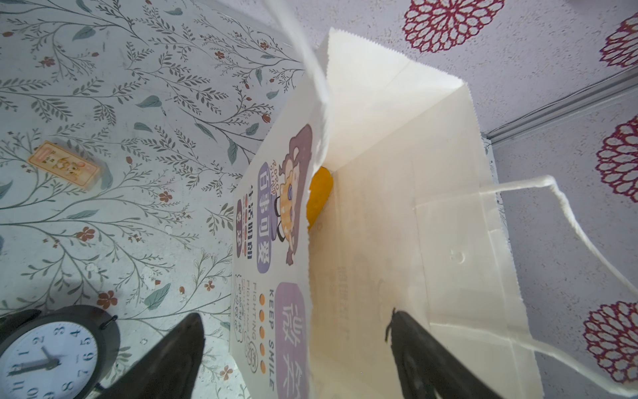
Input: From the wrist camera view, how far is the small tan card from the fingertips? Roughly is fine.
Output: 34 centimeters
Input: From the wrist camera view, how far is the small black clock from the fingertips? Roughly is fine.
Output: 27 centimeters
